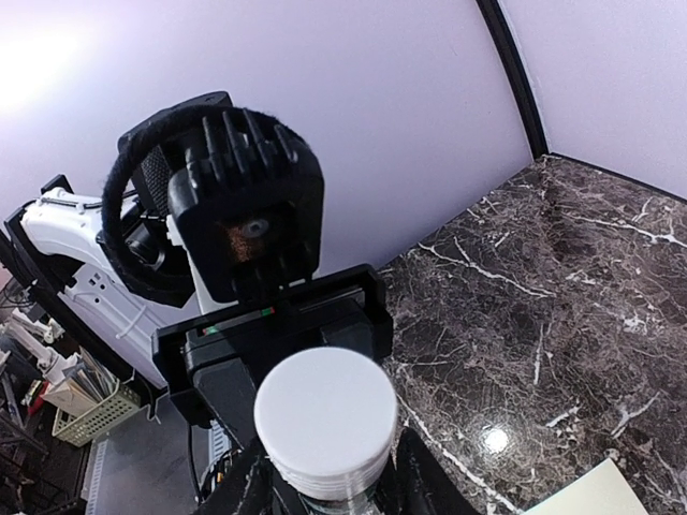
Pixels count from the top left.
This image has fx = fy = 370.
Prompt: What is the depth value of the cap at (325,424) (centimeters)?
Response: 5.7 centimeters

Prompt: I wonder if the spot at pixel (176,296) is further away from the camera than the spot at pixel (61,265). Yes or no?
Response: No

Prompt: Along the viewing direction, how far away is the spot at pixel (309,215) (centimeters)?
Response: 9.7 centimeters

